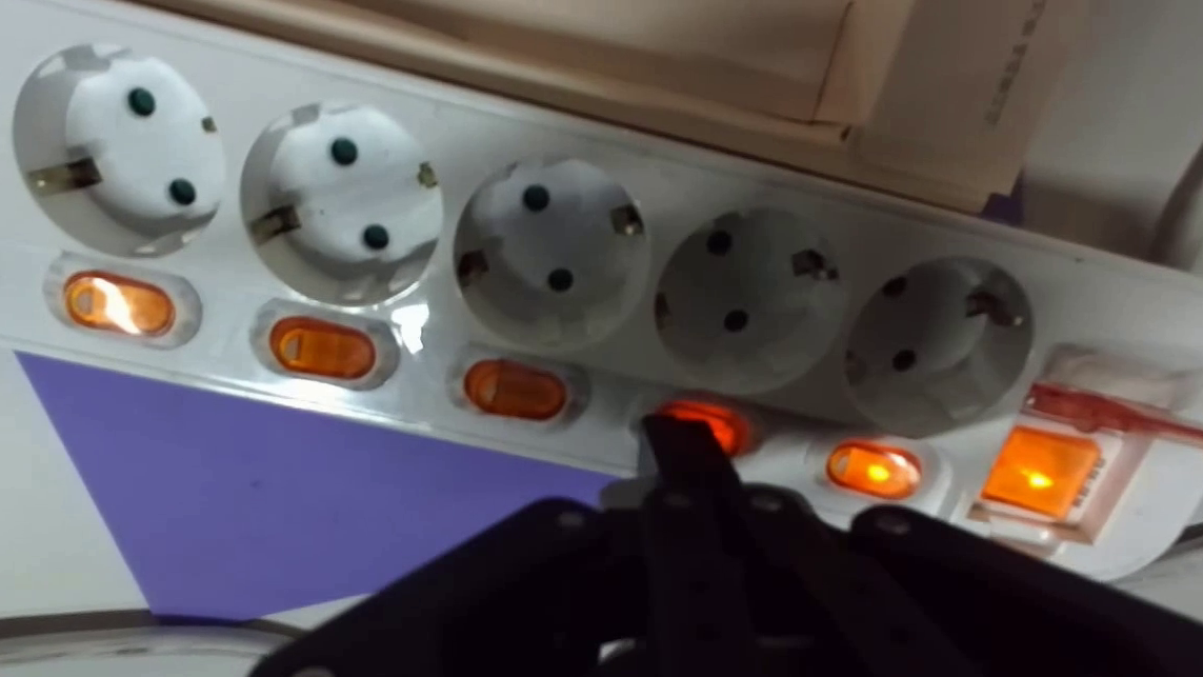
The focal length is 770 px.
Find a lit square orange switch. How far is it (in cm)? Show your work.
Location: (1041, 472)
Endpoints: (997, 457), (1087, 484)
Size in the image = √((1087 − 997)² + (484 − 457)²) = 94 px
Physical size ≈ 2.2 cm
Depth = focal length × physical size / size in the image = 770 × 2.2 / 94 = 18.0 cm
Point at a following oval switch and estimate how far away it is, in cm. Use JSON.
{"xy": [719, 423], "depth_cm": 17.0}
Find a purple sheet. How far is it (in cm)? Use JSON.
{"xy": [305, 504], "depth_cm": 22.1}
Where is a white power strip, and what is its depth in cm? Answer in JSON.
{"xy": [438, 342], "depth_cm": 16.5}
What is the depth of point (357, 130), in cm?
15.4
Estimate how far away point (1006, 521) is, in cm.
18.1
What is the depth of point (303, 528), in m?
0.223
